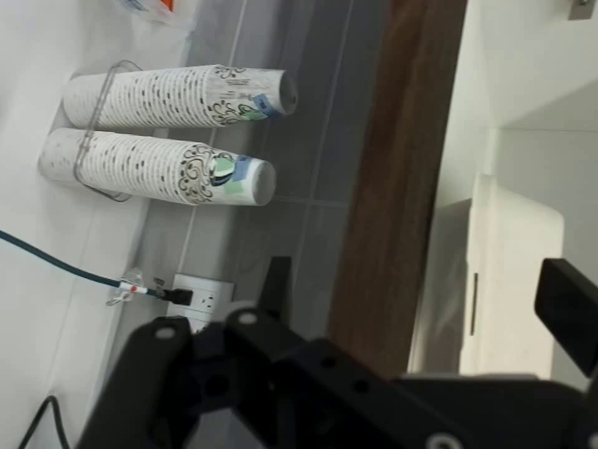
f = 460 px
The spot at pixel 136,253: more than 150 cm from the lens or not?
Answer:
no
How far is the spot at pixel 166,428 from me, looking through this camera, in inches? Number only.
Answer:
3.4
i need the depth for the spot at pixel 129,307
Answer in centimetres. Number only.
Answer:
78.8
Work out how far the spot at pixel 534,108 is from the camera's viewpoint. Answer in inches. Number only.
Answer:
20.1
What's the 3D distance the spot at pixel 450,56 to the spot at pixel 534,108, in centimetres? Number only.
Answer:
26.6
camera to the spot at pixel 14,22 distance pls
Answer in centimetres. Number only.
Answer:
69.0
